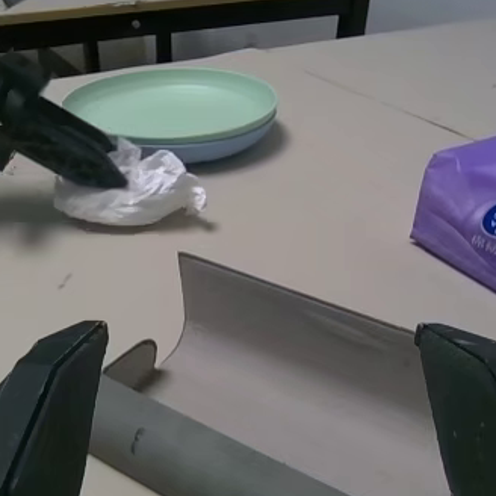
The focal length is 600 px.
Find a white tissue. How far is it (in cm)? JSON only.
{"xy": [158, 189], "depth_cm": 37.8}
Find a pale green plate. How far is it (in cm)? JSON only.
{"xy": [165, 106], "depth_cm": 56.8}
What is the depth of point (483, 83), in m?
0.689
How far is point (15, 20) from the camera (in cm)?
103.1
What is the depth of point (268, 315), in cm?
27.1
